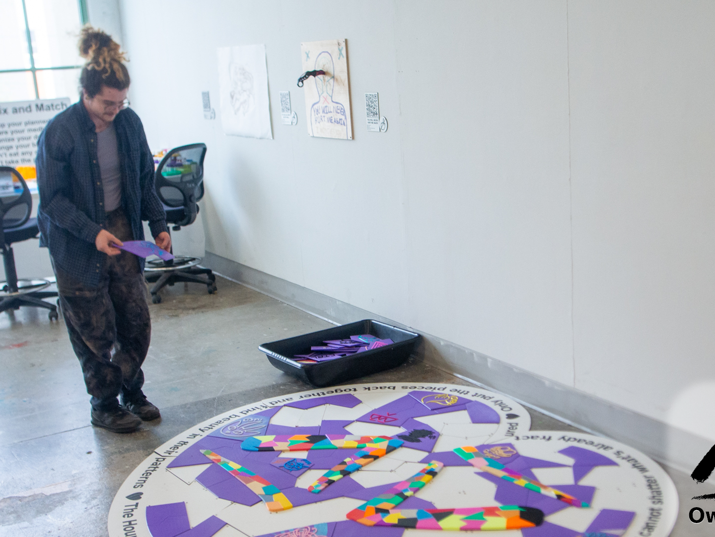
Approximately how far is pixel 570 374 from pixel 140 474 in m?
1.78

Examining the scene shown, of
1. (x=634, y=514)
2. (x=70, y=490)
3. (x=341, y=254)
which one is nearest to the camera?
(x=634, y=514)

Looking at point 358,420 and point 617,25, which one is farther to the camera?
point 358,420

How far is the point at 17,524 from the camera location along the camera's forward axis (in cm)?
288

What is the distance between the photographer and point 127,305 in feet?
11.9

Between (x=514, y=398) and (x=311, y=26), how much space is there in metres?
2.49

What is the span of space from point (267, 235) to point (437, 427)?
2.75 m

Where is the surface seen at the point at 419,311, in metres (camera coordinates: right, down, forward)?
(0.33, 0.23, 4.27)

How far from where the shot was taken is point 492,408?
3523 mm

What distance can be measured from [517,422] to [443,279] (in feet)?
3.04

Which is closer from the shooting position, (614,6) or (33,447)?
(614,6)

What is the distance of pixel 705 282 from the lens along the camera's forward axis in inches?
106

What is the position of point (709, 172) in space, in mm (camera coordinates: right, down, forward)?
(1154, -313, 2610)

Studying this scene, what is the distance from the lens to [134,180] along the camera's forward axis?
352cm

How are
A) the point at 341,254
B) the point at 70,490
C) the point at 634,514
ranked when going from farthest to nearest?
1. the point at 341,254
2. the point at 70,490
3. the point at 634,514

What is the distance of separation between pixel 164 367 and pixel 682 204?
9.51ft

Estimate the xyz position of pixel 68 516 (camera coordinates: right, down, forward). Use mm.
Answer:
(-1028, 882, 2911)

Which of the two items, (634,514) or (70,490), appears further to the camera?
(70,490)

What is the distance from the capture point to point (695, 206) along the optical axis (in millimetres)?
2673

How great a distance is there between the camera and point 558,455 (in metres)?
3.02

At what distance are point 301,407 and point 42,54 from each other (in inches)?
224

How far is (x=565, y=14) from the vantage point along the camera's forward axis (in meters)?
3.03

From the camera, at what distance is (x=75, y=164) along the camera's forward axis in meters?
3.34
